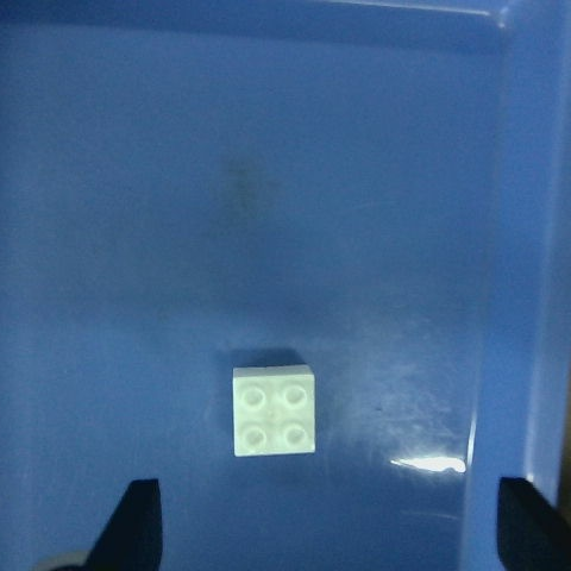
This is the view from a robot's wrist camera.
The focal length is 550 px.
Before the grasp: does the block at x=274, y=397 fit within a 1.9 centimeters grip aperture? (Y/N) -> N
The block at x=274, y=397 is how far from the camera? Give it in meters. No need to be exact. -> 0.22 meters
